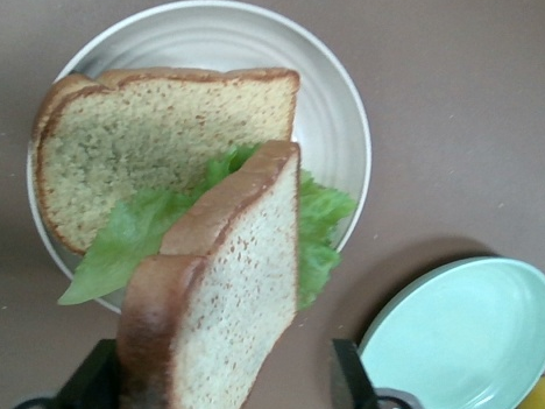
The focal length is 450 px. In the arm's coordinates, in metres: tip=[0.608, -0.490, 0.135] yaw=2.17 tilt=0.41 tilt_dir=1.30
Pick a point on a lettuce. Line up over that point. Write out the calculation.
Lettuce: pixel (131, 235)
Spot straight below the gripper: (227, 356)
Gap right in the image ≈ -0.032 m
Gap up in the image ≈ 0.011 m
Image right, in the arm's axes = (cos(yaw), sin(yaw)) = (cos(2.17), sin(2.17)) = (-0.564, 0.826)
Image up, in the arm's axes = (-sin(yaw), cos(yaw)) = (-0.826, -0.564)
Move = gap right × image right + gap up × image up = -0.032 × (-0.564, 0.826) + 0.011 × (-0.826, -0.564) = (0.009, -0.033) m
New position = tip + move = (0.608, -0.490) + (0.009, -0.033) = (0.617, -0.523) m
Length of the move = √(0.009² + (-0.033)²) = 0.034 m
Lined up before moving (within 0.02 m)? 0.034 ≥ 0.02, so no
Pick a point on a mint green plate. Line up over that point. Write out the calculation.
Mint green plate: pixel (465, 340)
Spot straight below the gripper: (227, 356)
Gap right in the image ≈ 0.240 m
Gap up in the image ≈ -0.165 m (as if seen from straight overhead; perspective puts the point's pixel above the landing spot)
Image right, in the arm's axes = (cos(yaw), sin(yaw)) = (cos(2.17), sin(2.17)) = (-0.564, 0.826)
Image up, in the arm's axes = (-sin(yaw), cos(yaw)) = (-0.826, -0.564)
Move = gap right × image right + gap up × image up = 0.240 × (-0.564, 0.826) + (-0.165) × (-0.826, -0.564) = (0.001, 0.291) m
New position = tip + move = (0.608, -0.490) + (0.001, 0.291) = (0.609, -0.199) m
Length of the move = √(0.001² + 0.291²) = 0.291 m
Lined up before moving (within 0.02 m)? 0.291 ≥ 0.02, so no
